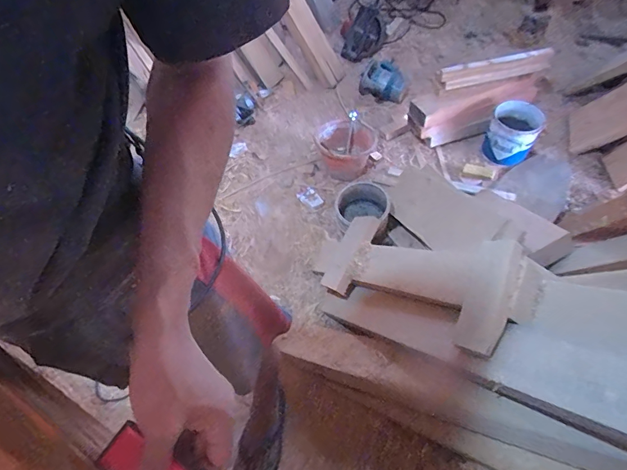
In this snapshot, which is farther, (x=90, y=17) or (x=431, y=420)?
(x=431, y=420)

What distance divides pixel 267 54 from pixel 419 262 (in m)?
1.40

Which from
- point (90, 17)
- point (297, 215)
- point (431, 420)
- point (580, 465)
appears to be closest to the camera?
point (90, 17)

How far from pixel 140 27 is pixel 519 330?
2.418 ft

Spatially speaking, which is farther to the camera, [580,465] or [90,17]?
[580,465]

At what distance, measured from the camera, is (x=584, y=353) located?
613mm

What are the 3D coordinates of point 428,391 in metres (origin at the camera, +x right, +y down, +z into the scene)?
(0.239, 0.325, 0.842)

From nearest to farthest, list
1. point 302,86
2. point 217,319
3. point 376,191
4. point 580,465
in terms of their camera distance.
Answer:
point 217,319 < point 580,465 < point 376,191 < point 302,86

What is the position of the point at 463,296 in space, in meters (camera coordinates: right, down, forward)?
(0.316, 0.130, 0.851)

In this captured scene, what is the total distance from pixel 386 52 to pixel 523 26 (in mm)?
700

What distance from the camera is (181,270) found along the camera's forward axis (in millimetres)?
331

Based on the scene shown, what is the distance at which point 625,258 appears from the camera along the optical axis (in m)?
0.85

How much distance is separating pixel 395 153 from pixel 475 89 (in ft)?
1.25

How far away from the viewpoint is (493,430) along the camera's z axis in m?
0.74

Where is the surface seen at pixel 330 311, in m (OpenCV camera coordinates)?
(0.052, 0.234, 1.240)

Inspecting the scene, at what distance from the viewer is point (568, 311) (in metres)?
0.71

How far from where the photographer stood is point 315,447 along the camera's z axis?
1.08 m

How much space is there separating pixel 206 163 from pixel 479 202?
1.08 meters

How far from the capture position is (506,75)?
1.49 m

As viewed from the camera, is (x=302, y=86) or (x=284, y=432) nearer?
(x=284, y=432)

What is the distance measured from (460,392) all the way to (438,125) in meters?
1.25

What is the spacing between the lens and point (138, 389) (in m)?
0.32

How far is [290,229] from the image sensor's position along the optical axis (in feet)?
4.99
